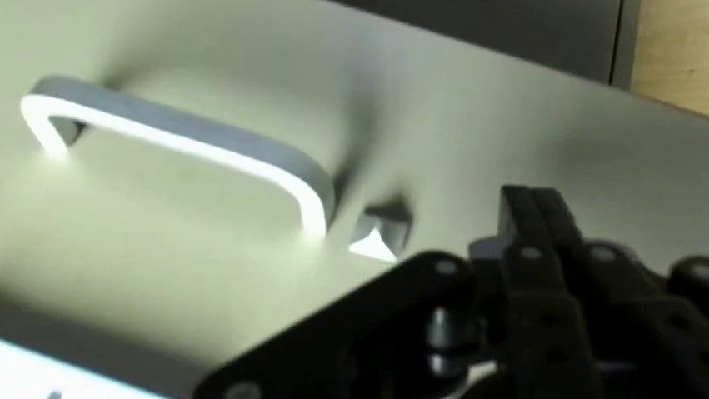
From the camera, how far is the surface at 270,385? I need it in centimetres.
It's 9.1 centimetres away.
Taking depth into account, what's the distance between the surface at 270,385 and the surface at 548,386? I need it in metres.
~0.039 metres
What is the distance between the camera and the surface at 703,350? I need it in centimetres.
8.7 centimetres from the camera.
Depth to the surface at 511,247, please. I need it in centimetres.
12.8 centimetres or so.
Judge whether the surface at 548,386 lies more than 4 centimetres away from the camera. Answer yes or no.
Yes.
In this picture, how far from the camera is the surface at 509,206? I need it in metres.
Roughly 0.152 metres from the viewpoint.
